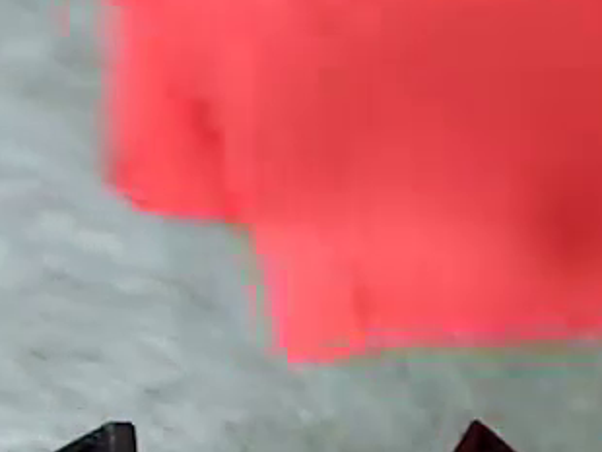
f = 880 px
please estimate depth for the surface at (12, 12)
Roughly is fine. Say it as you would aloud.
Six inches.
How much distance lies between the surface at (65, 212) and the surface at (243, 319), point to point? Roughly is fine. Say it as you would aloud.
Two inches.
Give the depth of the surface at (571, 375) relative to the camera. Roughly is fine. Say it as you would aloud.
Eight inches.
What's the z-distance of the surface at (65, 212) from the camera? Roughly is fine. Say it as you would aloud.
Seven inches.
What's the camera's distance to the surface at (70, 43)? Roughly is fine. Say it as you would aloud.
Six inches.
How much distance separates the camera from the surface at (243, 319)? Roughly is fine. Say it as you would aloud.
Seven inches.
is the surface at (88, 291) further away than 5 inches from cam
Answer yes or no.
Yes.
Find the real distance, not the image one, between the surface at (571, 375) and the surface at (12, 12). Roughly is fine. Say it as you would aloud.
Six inches.
